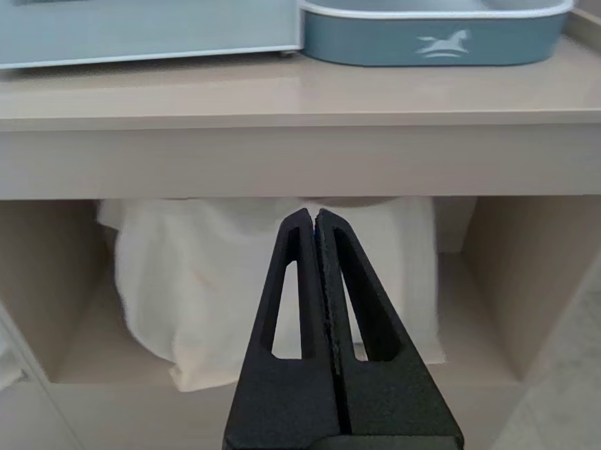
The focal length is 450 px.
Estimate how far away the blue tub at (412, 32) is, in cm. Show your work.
Physical size ≈ 30.3 cm
Endpoints: (305, 32), (560, 32)
Apparent size = 560 − 305 = 255 px
Depth = focal length × physical size / apparent size = 450 × 30.3 / 255 = 53.5 cm
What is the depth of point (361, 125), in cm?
44.3
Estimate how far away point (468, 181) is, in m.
0.49
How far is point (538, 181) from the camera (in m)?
0.49
